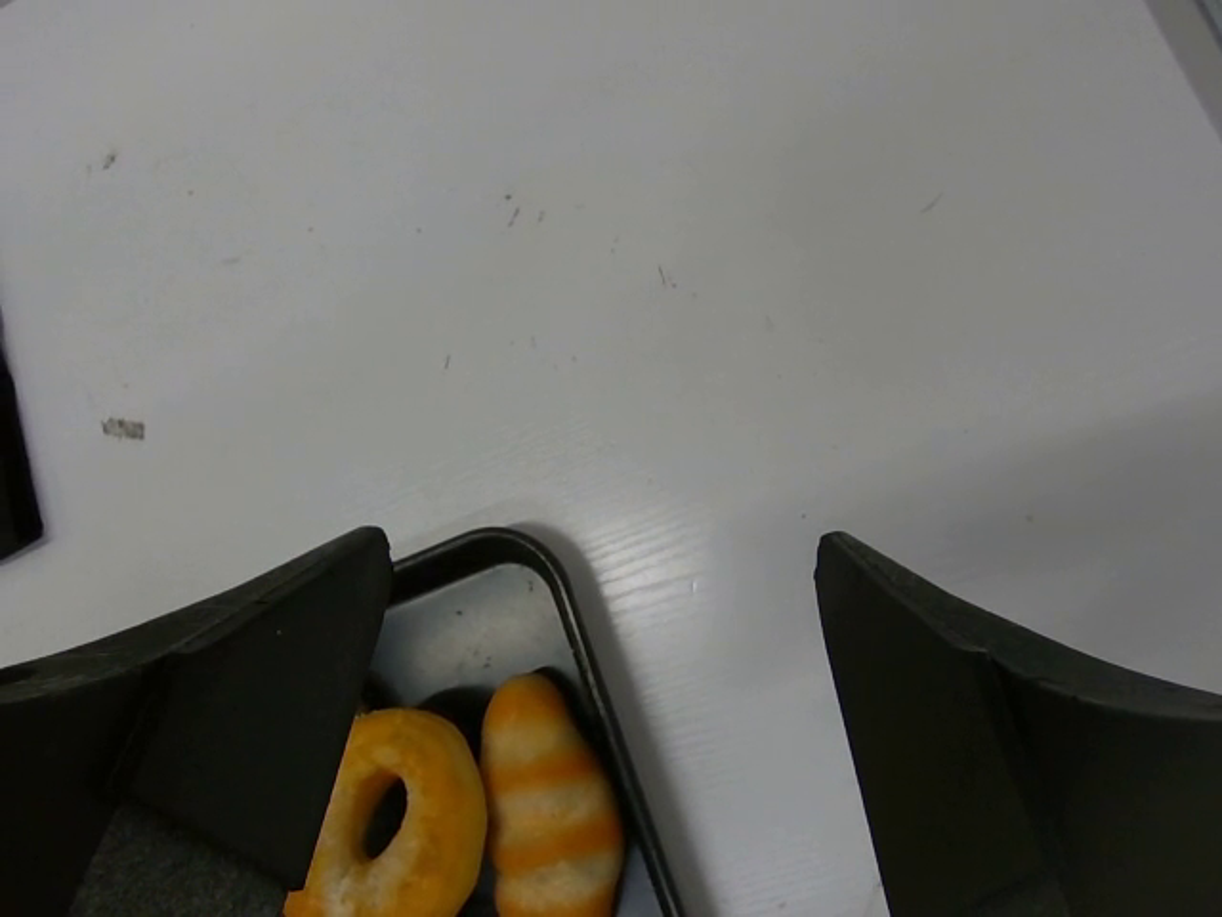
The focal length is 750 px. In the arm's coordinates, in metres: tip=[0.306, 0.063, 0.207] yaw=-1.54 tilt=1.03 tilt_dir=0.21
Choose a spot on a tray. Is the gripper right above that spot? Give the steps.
Tray: pixel (482, 612)
Where the gripper would land: (739, 553)
Gap right in the picture ≈ -0.121 m
Gap up in the picture ≈ -0.028 m
Picture right, in the arm's axes = (cos(yaw), sin(yaw)) = (cos(-1.54), sin(-1.54)) = (0.031, -1.000)
Picture up, in the arm's axes = (-sin(yaw), cos(yaw)) = (1.000, 0.031)
Move = gap right × picture right + gap up × picture up = -0.121 × (0.031, -1.000) + (-0.028) × (1.000, 0.031) = (-0.032, 0.120) m
Goal = tip + move = (0.306, 0.063) + (-0.032, 0.120) = (0.274, 0.183) m
Distance to move = √((-0.032)² + 0.120²) = 0.124 m
Lined up (within 0.02 m)? 0.124 ≥ 0.02, so no
